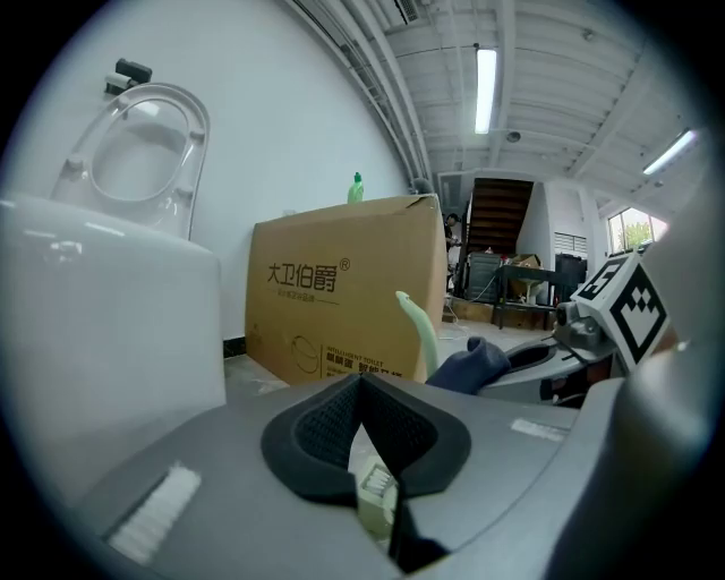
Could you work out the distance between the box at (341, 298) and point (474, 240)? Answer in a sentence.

The Euclidean distance from the box at (341, 298) to point (474, 240) measures 4.624 m.

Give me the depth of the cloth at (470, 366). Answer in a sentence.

From the viewpoint of this photo, the cloth at (470, 366) is 0.123 m away.

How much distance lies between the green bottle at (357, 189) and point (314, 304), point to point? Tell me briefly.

Straight-line distance, the green bottle at (357, 189) to point (314, 304): 0.469 m.

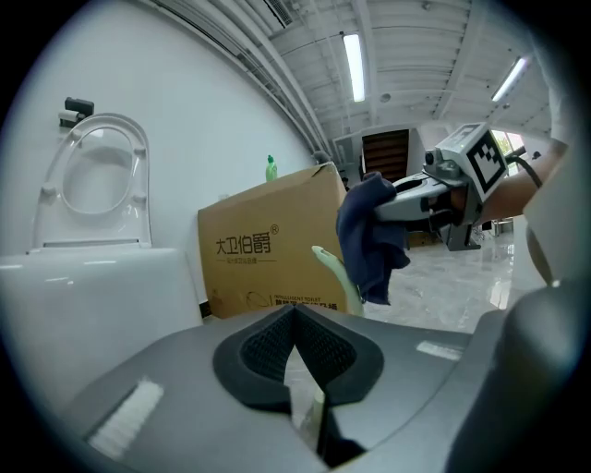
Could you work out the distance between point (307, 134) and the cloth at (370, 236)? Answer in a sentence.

The Euclidean distance from point (307, 134) to the cloth at (370, 236) measures 3.154 m.

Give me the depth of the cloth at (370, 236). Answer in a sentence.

From the viewpoint of this photo, the cloth at (370, 236) is 0.171 m away.

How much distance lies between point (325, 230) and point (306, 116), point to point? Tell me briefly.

Straight-line distance, point (325, 230) to point (306, 116): 2.621 m.

